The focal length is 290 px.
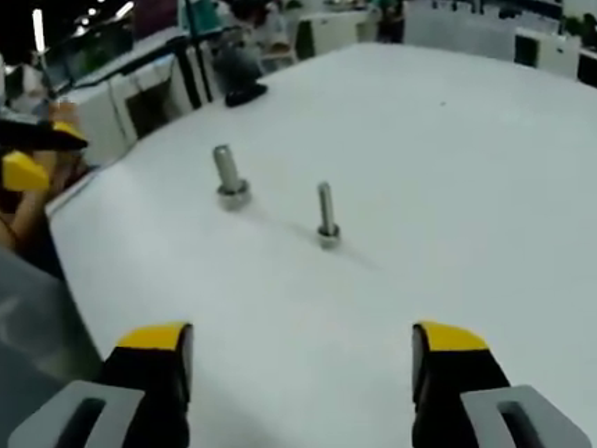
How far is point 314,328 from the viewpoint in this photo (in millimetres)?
200

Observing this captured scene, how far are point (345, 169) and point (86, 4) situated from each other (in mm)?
5423

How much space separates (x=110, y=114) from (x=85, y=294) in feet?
6.20

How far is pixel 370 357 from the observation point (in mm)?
177

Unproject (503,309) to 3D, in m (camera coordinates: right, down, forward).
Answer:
(0.153, 0.068, 0.176)

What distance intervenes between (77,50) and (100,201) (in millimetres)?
4609

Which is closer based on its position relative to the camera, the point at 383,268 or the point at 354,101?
the point at 383,268

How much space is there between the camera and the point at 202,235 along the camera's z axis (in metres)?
0.29

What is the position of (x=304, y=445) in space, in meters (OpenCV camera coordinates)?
(0.005, 0.132, 0.139)

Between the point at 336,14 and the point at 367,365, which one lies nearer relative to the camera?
the point at 367,365

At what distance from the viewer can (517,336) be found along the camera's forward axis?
158 mm

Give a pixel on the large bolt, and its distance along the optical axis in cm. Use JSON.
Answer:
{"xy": [229, 175], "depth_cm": 29.6}

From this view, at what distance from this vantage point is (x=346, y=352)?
0.597 ft

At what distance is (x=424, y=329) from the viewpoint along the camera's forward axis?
94 millimetres

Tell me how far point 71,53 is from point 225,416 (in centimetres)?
498.6

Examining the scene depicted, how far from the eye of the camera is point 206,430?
15.0 cm

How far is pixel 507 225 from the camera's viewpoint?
0.23 m

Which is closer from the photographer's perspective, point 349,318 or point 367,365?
point 367,365
